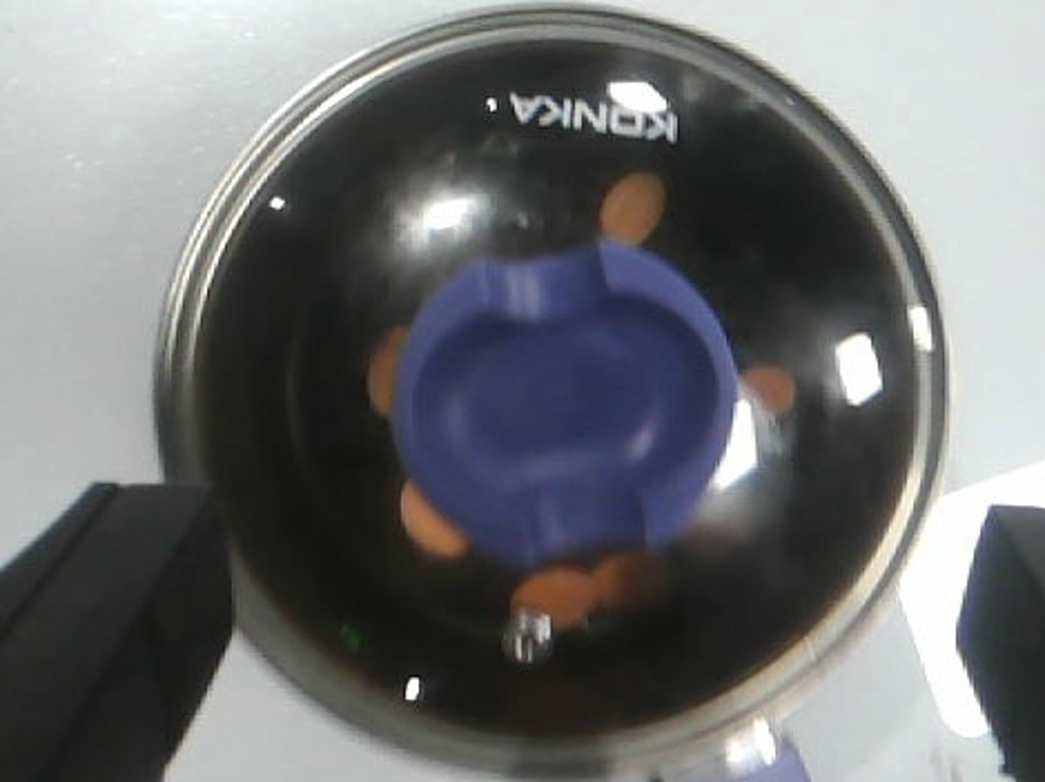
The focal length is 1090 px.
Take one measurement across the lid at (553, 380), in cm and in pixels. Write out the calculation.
Real size ≈ 17.1 cm
Edges: (402, 40), (710, 734)
Apparent size = √((710 - 402)² + (734 - 40)²) = 759 px
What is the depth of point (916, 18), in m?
0.344
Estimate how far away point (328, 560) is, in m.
0.243
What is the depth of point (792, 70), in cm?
34.3
